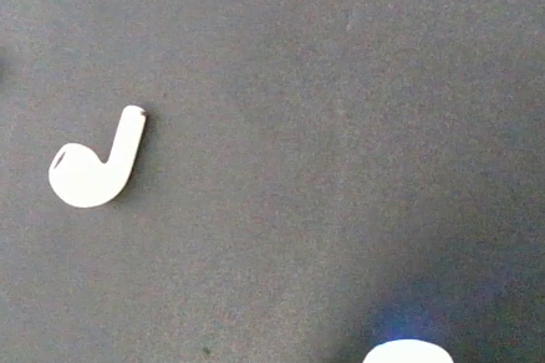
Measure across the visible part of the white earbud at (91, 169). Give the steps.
Actual span ≈ 2.5 cm
Edges: (56, 192), (140, 140)
Apparent span = sqrt((140 - 56)^2 + (192 - 140)^2) = 99 px
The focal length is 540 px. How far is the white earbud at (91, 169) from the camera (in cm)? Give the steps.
Distance = focal length * actual span / apparent span = 540 * 2.5 / 99 = 13.6 cm
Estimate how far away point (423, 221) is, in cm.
11.9
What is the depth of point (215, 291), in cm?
13.8
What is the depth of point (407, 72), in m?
0.12
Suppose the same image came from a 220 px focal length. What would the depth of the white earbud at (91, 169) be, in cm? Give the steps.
Distance = focal length * actual span / apparent span = 220 * 2.5 / 99 = 5.6 cm
